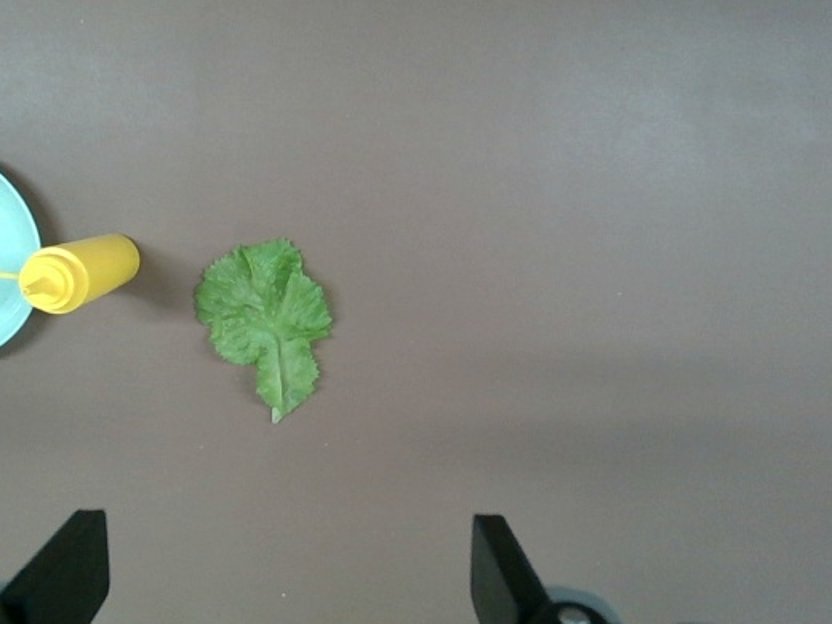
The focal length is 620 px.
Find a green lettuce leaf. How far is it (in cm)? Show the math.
Pixel: (263, 308)
Endpoints: (226, 254), (314, 386)
Apparent size = √((314 - 226)² + (386 - 254)²) = 159 px
True size ≈ 14.8 cm
Distance = focal length · true size / apparent size = 620 · 14.8 / 159 = 57.7 cm
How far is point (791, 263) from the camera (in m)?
0.581
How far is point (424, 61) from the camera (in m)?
0.544
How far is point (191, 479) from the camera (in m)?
0.611
